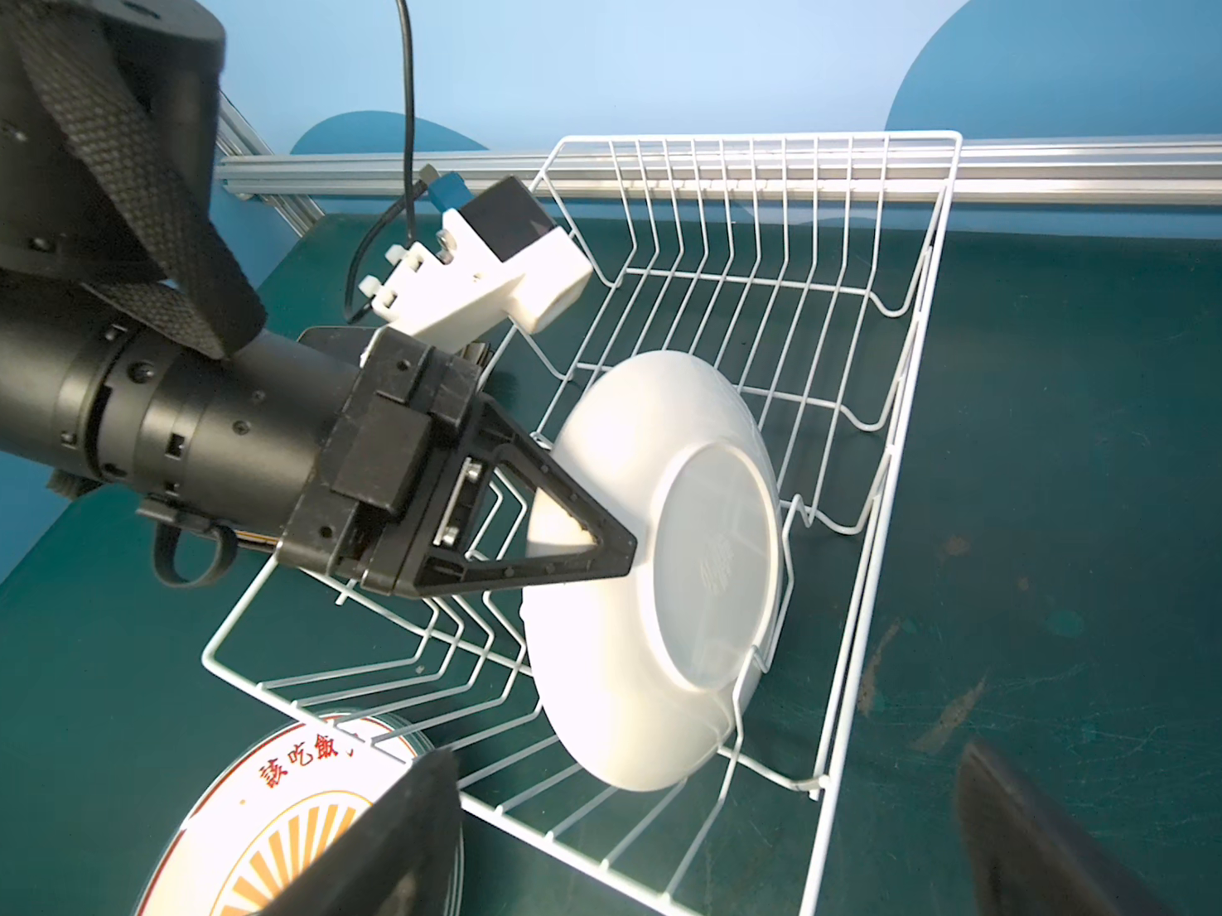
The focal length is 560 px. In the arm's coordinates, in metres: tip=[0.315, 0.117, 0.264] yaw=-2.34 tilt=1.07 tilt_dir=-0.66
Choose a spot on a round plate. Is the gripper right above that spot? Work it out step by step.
Round plate: pixel (644, 647)
Going straight down, the gripper lands at: (791, 846)
Offset right in the image ≈ -0.049 m
Offset up in the image ≈ 0.064 m
Image right, in the arm's axes = (cos(yaw), sin(yaw)) = (cos(-2.34), sin(-2.34)) = (-0.696, -0.718)
Image up, in the arm's axes = (-sin(yaw), cos(yaw)) = (0.718, -0.696)
Move = offset right × image right + offset up × image up = -0.049 × (-0.696, -0.718) + 0.064 × (0.718, -0.696) = (0.080, -0.009) m
Goal = tip + move = (0.315, 0.117) + (0.080, -0.009) = (0.395, 0.108) m
Length of the move = √(0.080² + (-0.009)²) = 0.081 m
Lined up (within 0.02 m)? 0.081 ≥ 0.02, so no
